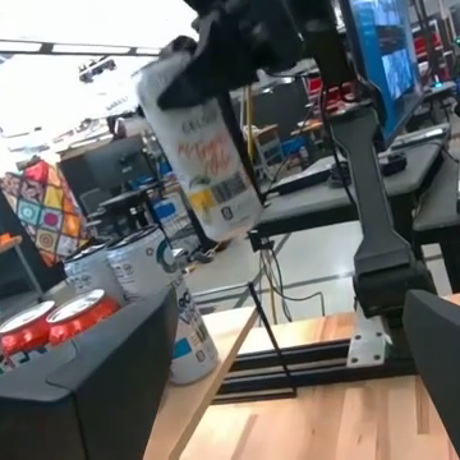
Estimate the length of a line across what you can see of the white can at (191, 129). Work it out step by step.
True size ≈ 16.8 cm
Edge pixels: (156, 61), (245, 233)
Size in pixels = √((245 − 156)² + (233 − 61)²) = 194 px
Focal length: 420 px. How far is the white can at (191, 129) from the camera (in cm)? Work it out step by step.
Distance = focal length × true size / size in pixels = 420 × 16.8 / 194 = 36.4 cm
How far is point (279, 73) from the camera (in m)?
0.359
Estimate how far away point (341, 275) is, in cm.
269.0
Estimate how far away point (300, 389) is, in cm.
57.8
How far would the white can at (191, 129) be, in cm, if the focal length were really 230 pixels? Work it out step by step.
Distance = focal length × true size / size in pixels = 230 × 16.8 / 194 = 19.9 cm
